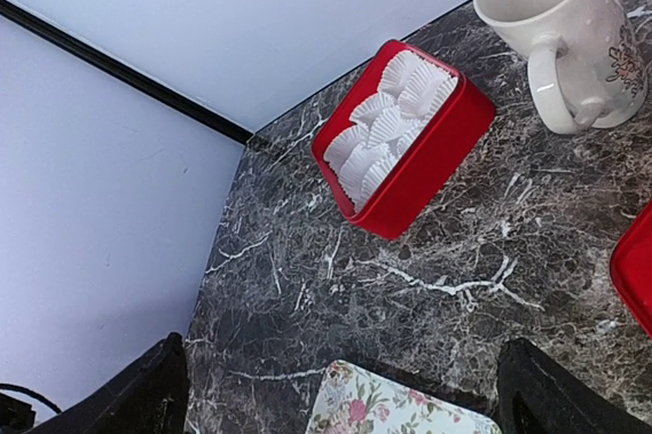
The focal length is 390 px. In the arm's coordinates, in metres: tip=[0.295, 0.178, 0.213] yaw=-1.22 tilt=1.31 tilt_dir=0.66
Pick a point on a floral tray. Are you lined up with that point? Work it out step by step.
Floral tray: pixel (360, 405)
Going straight down, the gripper lands at: (580, 385)
Offset right in the image ~ -0.208 m
Offset up in the image ~ 0.022 m (measured parallel to the ground, though from here the point appears below the landing spot)
Image right, in the arm's axes = (cos(yaw), sin(yaw)) = (cos(-1.22), sin(-1.22)) = (0.344, -0.939)
Image up, in the arm's axes = (-sin(yaw), cos(yaw)) = (0.939, 0.344)
Move = offset right * image right + offset up * image up = -0.208 * (0.344, -0.939) + 0.022 * (0.939, 0.344) = (-0.051, 0.203) m
Target = tip + move = (0.295, 0.178) + (-0.051, 0.203) = (0.244, 0.381) m
Length of the move = sqrt((-0.051)**2 + 0.203**2) = 0.209 m
Lined up (within 0.02 m)? 0.209 >= 0.02, so no
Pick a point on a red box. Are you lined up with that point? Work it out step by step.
Red box: pixel (464, 117)
Going straight down, the gripper lands at: (580, 385)
Offset right in the image ~ -0.022 m
Offset up in the image ~ 0.245 m
Image right, in the arm's axes = (cos(yaw), sin(yaw)) = (cos(-1.22), sin(-1.22)) = (0.344, -0.939)
Image up, in the arm's axes = (-sin(yaw), cos(yaw)) = (0.939, 0.344)
Move = offset right * image right + offset up * image up = -0.022 * (0.344, -0.939) + 0.245 * (0.939, 0.344) = (0.222, 0.105) m
Target = tip + move = (0.295, 0.178) + (0.222, 0.105) = (0.517, 0.283) m
Length of the move = sqrt(0.222**2 + 0.105**2) = 0.246 m
Lined up (within 0.02 m)? 0.246 >= 0.02, so no
